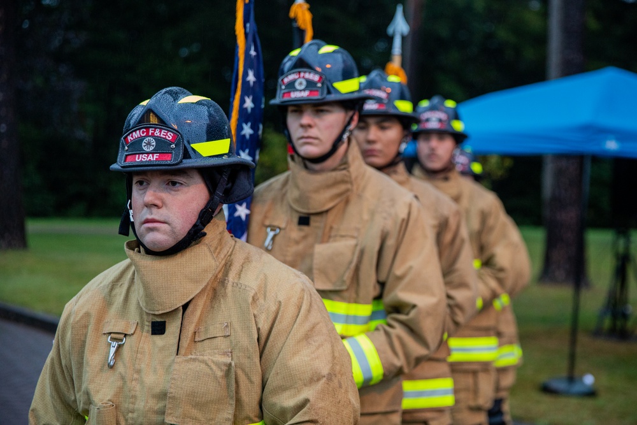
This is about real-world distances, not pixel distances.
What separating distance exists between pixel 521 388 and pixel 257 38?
5915 millimetres

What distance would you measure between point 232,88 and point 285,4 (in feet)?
67.6

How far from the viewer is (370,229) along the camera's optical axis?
3867 millimetres

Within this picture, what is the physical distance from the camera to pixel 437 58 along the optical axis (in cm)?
3462

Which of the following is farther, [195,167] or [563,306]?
[563,306]

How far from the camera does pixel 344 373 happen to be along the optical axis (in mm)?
2605

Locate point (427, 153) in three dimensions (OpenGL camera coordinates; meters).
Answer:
(0.95, 0.51, -6.61)

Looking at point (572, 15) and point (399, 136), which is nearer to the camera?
point (399, 136)

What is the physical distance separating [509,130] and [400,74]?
2.68 meters

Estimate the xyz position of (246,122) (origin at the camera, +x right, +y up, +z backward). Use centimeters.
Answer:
(-39, 49, -410)

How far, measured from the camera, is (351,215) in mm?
3938

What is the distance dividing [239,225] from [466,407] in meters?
2.86

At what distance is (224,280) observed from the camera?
2.61 meters

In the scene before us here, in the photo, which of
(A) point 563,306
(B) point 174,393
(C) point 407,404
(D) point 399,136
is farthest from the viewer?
(A) point 563,306

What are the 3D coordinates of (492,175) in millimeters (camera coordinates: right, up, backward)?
(4764, 1014, -20859)

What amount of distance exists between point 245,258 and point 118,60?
50.7 ft

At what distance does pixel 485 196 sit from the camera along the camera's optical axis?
6.95 metres

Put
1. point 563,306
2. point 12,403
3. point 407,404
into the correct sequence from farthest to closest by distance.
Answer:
point 563,306
point 12,403
point 407,404

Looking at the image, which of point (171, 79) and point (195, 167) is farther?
point (171, 79)

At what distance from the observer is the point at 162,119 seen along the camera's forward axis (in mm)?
2527

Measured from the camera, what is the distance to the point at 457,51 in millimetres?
35094

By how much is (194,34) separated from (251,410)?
1767cm

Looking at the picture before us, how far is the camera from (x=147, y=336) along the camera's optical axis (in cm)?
252
